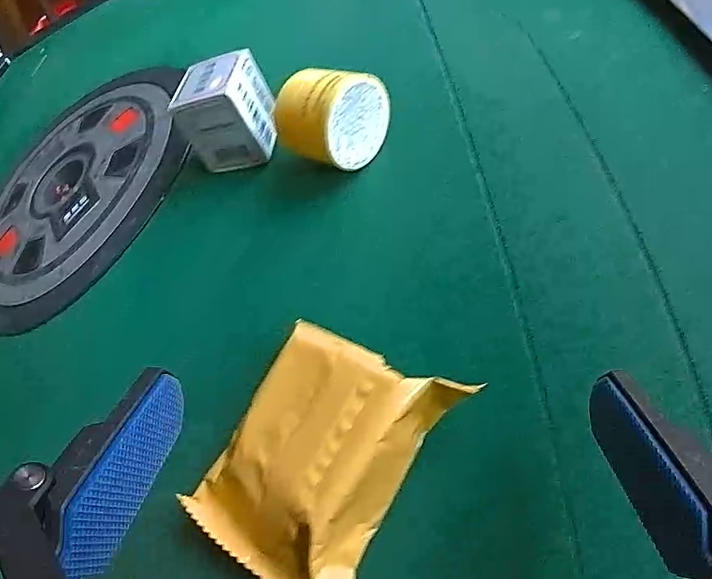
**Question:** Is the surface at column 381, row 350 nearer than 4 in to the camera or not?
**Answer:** No

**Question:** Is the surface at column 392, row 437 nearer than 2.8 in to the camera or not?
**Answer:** No

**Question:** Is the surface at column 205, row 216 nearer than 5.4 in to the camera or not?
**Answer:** No

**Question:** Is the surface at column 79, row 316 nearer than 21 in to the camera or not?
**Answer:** Yes

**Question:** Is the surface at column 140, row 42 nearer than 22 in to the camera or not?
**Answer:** Yes

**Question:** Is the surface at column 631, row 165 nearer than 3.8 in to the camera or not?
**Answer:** No

